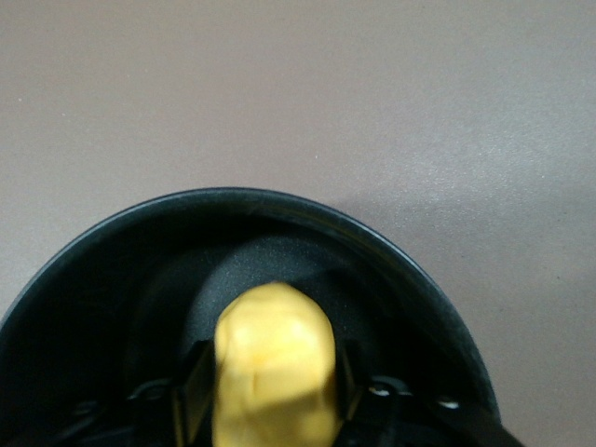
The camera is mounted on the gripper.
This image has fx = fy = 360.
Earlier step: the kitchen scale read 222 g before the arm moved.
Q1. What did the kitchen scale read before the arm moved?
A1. The kitchen scale read 222 g.

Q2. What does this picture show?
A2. A rounded yellow object is between the dark jaws of a gripper, over a round black container on a plain brownish-grey surface.

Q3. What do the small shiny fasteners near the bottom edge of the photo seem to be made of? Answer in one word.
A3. Metal

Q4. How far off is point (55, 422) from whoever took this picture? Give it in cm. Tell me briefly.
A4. Close to 9.9 cm.

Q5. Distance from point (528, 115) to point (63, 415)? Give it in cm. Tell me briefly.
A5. Looks like 24.1 cm.

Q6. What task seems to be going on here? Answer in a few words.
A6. Picking up or placing a yellow object

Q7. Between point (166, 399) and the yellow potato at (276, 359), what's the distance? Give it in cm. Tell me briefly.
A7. Straight line: 4.2 cm.

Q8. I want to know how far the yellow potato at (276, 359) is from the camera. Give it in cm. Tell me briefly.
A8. 13.8 cm.

